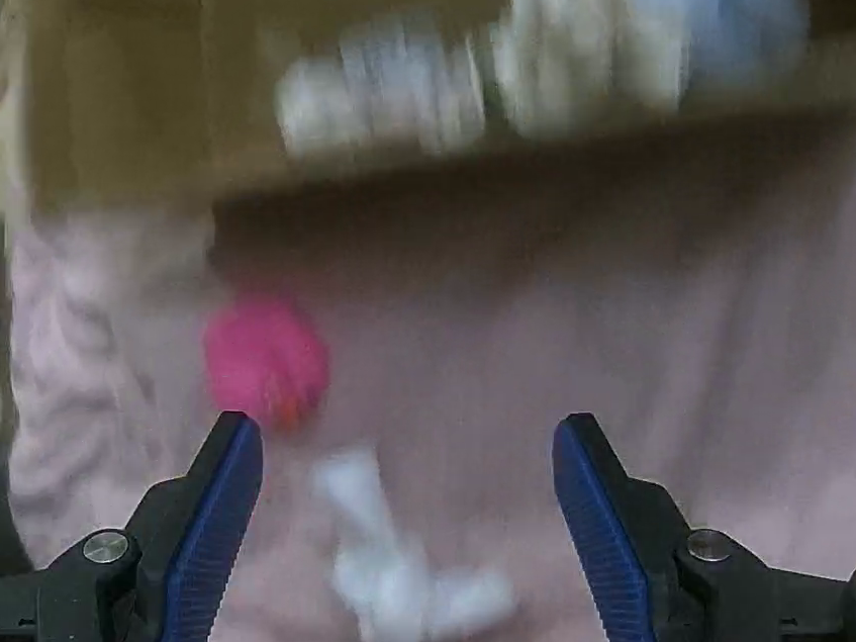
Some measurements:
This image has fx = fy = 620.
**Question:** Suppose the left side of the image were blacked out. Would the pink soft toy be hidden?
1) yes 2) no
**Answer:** 1) yes

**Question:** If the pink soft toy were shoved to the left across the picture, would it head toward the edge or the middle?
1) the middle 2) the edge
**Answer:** 2) the edge

